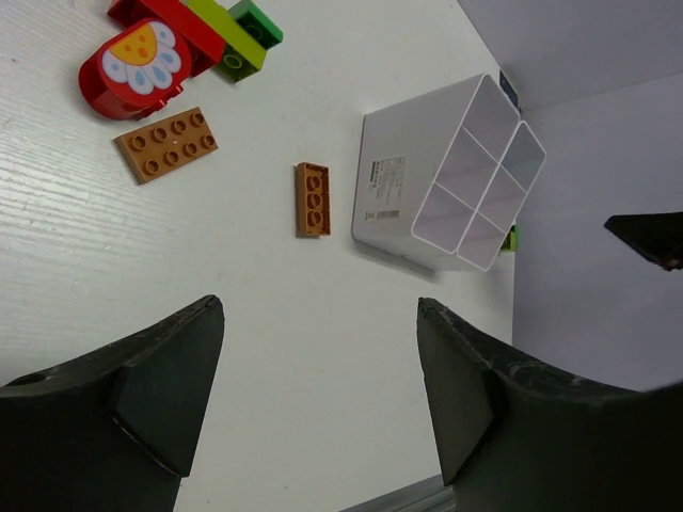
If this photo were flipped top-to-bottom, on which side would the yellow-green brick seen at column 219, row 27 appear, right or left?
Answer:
left
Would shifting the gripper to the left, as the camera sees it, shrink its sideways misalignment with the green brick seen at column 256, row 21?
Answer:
yes
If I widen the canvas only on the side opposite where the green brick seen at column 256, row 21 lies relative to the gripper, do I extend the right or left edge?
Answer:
right
